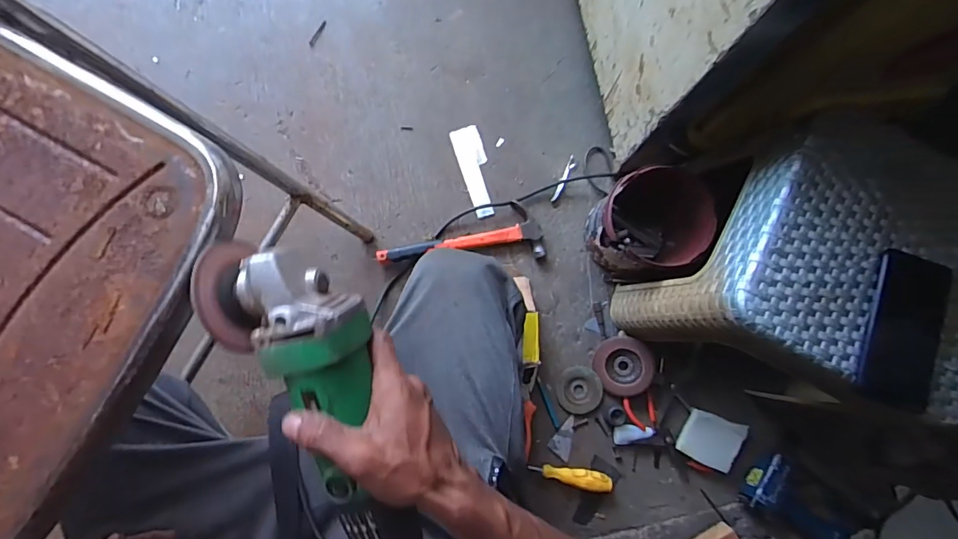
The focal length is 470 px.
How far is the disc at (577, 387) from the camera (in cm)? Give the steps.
Edge pixels: (579, 365), (579, 415)
Real span across the view ≈ 7.9 cm
Span in the image = 415 − 365 = 50 px
Distance from the camera = focal length × real span ÷ span in the image = 470 × 7.9 ÷ 50 = 74.3 cm
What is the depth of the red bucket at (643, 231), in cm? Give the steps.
Edge pixels: (586, 224), (718, 224)
Real span across the view ≈ 19.5 cm
Span in the image = 718 − 586 = 132 px
Distance from the camera = focal length × real span ÷ span in the image = 470 × 19.5 ÷ 132 = 69.4 cm
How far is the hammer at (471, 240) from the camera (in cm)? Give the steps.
Edge pixels: (375, 254), (545, 248)
Real span across the view ≈ 27.3 cm
Span in the image = √((545 − 375)² + (254 − 248)²) = 170 px
Distance from the camera = focal length × real span ÷ span in the image = 470 × 27.3 ÷ 170 = 75.5 cm
